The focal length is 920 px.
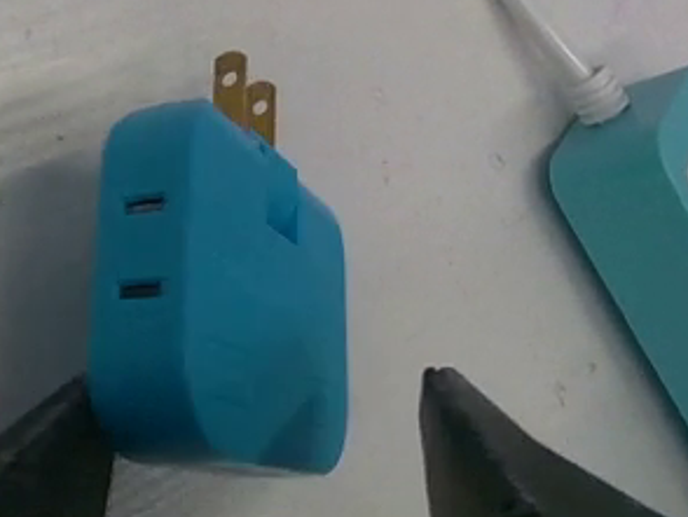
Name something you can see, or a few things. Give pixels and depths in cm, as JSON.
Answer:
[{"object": "blue plug", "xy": [225, 284], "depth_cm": 13.3}, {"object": "teal socket strip", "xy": [658, 249], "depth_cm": 23.1}]

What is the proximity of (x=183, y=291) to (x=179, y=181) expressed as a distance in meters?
0.016

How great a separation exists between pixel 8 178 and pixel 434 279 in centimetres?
10.3

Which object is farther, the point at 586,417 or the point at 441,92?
the point at 586,417

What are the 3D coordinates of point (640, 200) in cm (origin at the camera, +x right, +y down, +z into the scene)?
(7.2, -1.4, 22.5)

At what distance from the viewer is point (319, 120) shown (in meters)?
0.201

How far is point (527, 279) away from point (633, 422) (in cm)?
6.0

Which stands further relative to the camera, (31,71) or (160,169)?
(31,71)

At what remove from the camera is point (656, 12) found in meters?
0.282

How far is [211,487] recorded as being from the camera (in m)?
0.181

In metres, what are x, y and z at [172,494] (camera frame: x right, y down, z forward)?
(-0.033, 0.045, 0.176)

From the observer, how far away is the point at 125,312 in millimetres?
127

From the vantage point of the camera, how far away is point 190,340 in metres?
0.124

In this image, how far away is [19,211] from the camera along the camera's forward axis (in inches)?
6.29

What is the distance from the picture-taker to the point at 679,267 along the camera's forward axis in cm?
23.1

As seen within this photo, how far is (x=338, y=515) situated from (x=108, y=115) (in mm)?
98

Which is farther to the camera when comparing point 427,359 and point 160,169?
point 427,359

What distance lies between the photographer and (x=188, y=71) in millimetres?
181
